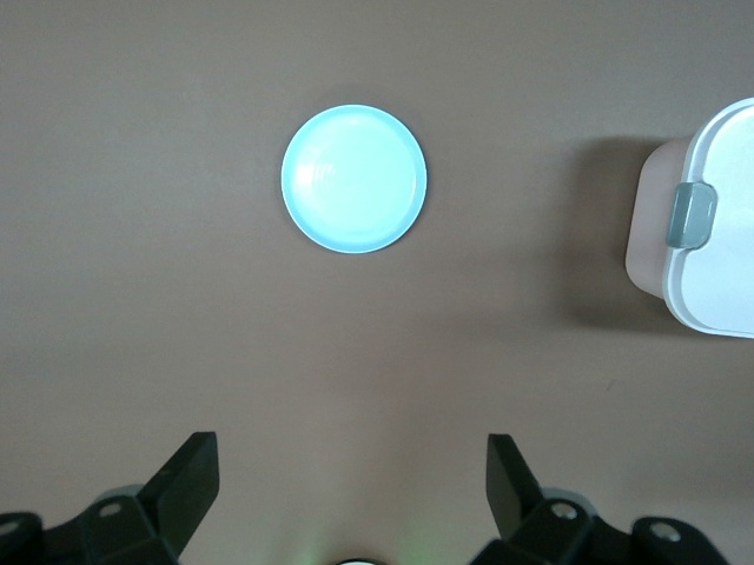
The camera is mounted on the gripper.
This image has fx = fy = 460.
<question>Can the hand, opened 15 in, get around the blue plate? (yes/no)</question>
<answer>yes</answer>
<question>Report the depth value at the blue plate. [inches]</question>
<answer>23.2 in</answer>
